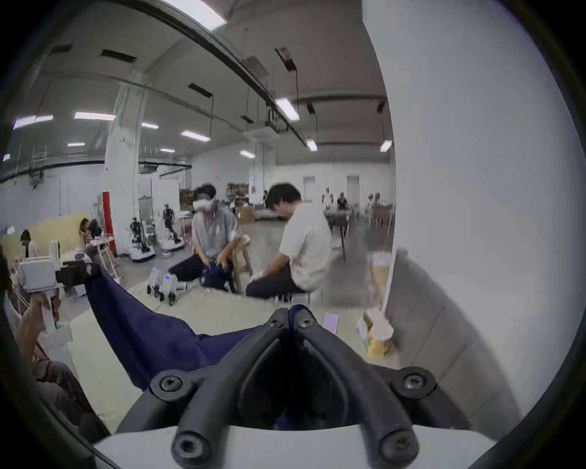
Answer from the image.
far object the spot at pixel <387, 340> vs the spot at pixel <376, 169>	The spot at pixel <376, 169>.
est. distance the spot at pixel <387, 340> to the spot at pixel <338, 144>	29.1 ft.
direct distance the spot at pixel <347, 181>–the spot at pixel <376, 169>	5.2 ft.
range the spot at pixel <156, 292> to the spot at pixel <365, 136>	32.2 ft.
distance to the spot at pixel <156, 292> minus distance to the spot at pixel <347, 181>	-22.7 ft.
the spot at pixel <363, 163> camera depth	24.9 ft.
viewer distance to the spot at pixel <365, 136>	24.8 ft.
